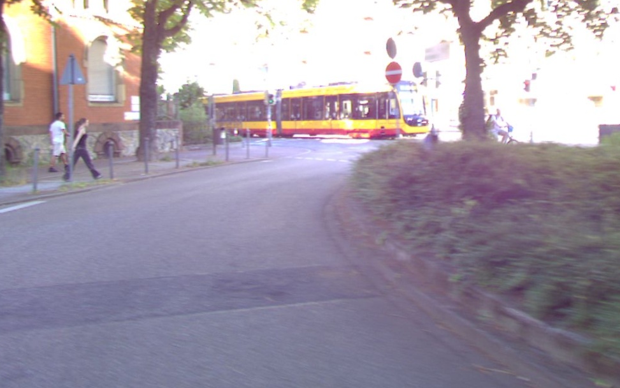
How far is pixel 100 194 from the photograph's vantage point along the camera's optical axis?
1500 centimetres

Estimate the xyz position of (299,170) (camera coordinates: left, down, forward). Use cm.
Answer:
(27, -69, 1960)

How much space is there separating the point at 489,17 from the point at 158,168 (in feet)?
39.8

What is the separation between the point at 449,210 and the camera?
620 centimetres

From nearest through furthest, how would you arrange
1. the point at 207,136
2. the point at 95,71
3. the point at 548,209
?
the point at 548,209
the point at 95,71
the point at 207,136

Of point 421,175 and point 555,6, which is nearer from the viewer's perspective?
point 421,175

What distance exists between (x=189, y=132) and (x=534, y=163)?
78.8ft

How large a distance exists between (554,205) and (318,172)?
13.1m

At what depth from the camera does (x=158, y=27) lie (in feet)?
72.9

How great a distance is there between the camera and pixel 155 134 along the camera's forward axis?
73.7 feet

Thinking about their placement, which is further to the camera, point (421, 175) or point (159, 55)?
point (159, 55)

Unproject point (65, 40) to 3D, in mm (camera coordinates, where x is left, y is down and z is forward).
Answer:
(8510, -5269, 23034)

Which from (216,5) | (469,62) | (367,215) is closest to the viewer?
(367,215)

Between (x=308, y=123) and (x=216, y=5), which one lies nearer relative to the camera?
(x=216, y=5)

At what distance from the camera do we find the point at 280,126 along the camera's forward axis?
1775 inches

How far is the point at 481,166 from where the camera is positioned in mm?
6884

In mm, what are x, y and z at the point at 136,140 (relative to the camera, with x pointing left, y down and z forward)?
(6831, -2122, 26295)

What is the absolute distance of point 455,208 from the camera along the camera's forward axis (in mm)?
6066

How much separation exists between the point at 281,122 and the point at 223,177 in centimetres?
2725

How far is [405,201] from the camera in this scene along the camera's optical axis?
280 inches

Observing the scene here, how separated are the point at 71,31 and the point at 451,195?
66.3 feet

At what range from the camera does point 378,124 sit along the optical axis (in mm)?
36349

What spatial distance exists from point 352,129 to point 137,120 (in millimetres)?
15235
